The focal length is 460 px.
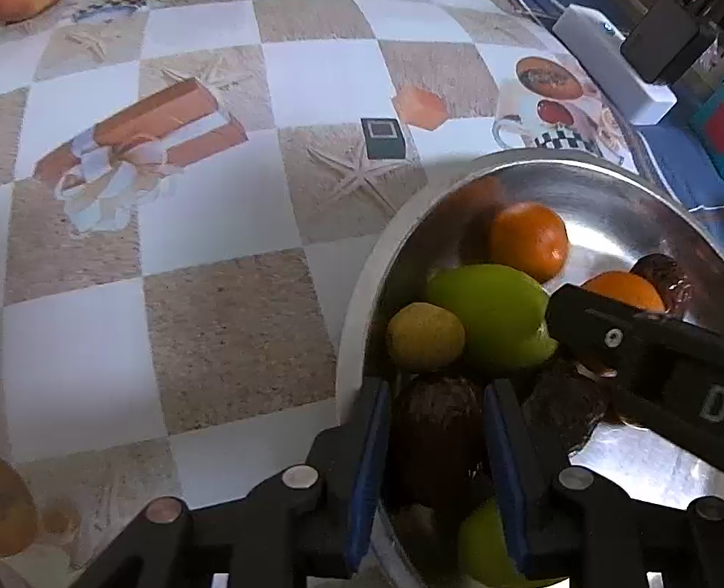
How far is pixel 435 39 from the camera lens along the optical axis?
0.812 feet

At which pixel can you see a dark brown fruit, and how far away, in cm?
(437, 435), 13.3 cm

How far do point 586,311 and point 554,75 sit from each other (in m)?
0.219

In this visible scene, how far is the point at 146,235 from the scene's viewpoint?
0.171 m

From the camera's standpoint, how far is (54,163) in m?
0.171

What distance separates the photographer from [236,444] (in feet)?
0.482

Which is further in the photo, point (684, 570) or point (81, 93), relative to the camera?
point (81, 93)

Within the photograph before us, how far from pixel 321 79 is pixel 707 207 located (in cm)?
27.3

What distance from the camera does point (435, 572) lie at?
127 millimetres

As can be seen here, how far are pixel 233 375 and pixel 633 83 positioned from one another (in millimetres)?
322

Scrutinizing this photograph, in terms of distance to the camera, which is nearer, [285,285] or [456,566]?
[456,566]

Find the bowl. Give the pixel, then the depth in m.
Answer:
[580, 172], 0.195 m

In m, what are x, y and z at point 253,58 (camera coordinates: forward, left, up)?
(0.213, 0.061, 0.122)

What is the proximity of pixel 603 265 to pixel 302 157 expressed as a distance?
0.157m

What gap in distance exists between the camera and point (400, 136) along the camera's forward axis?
215mm

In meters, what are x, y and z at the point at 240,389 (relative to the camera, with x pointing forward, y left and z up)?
(0.155, 0.043, -0.033)

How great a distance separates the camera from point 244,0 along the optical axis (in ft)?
0.790

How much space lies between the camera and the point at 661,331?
2.66 inches

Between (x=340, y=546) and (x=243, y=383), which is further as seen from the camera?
(x=243, y=383)
